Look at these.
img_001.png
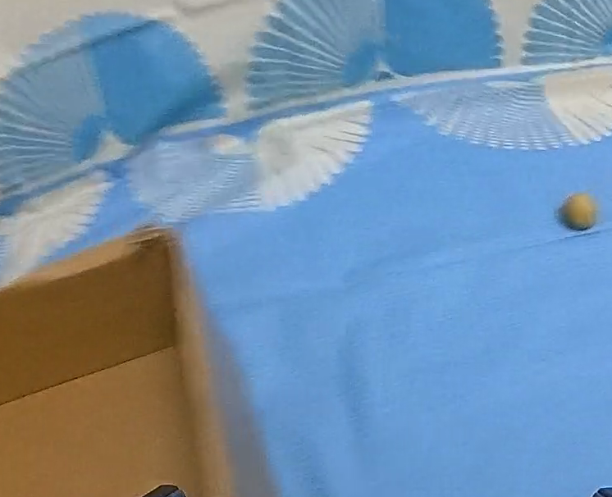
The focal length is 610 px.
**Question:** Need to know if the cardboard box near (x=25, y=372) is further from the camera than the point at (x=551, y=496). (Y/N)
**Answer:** Y

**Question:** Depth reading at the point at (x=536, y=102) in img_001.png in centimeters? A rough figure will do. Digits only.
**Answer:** 59

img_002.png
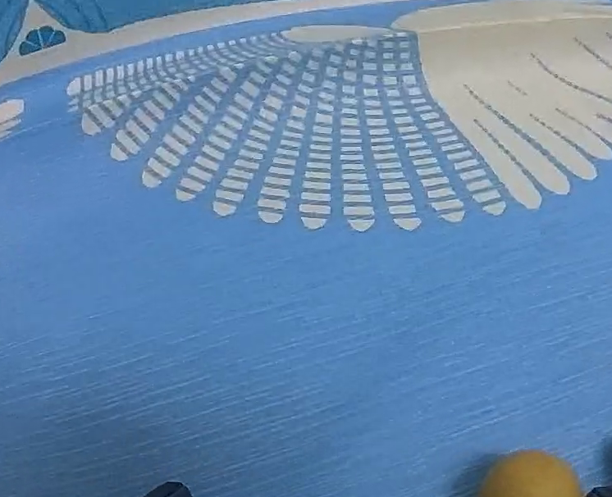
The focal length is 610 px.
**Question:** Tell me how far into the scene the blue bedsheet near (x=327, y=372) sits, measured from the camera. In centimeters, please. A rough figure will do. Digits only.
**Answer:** 17

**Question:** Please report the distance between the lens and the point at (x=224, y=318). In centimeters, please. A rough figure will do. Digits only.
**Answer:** 18

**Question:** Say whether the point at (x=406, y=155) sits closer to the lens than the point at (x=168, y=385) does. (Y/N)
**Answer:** N

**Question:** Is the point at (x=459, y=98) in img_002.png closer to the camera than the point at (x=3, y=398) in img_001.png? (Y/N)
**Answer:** Y

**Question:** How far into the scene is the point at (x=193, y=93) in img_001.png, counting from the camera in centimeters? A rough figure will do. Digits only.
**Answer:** 62

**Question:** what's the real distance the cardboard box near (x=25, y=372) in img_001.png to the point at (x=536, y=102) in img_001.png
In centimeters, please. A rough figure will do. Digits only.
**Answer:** 54

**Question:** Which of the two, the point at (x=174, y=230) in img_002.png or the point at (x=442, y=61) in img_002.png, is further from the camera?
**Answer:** point at (x=442, y=61) in img_002.png

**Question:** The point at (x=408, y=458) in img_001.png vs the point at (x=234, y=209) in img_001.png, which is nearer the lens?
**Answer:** point at (x=408, y=458) in img_001.png

